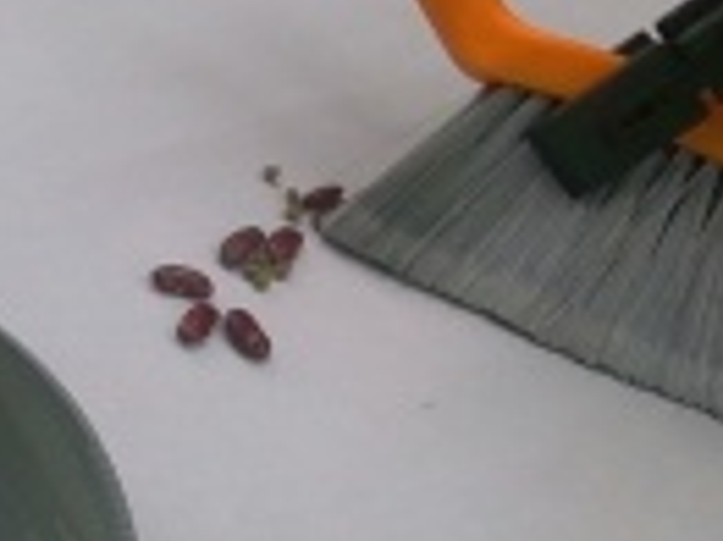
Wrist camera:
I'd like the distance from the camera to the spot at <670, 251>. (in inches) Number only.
13.3

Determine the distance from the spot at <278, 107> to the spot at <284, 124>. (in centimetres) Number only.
1.1

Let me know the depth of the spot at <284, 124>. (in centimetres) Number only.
39.2

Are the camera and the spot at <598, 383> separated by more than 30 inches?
no

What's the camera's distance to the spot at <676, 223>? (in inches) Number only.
13.4

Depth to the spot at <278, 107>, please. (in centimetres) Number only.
40.0

